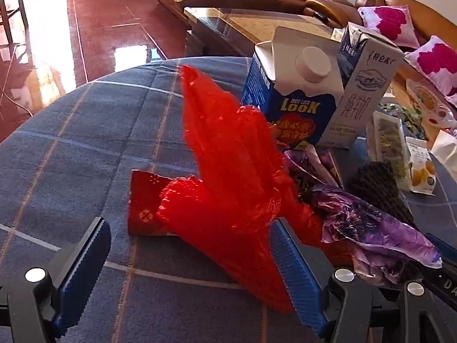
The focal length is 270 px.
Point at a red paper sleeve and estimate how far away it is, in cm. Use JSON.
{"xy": [146, 211], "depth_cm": 17.4}
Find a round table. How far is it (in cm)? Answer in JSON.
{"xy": [49, 180], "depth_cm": 19.1}
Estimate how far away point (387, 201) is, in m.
0.191
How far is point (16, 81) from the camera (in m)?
1.344
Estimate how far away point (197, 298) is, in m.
0.154
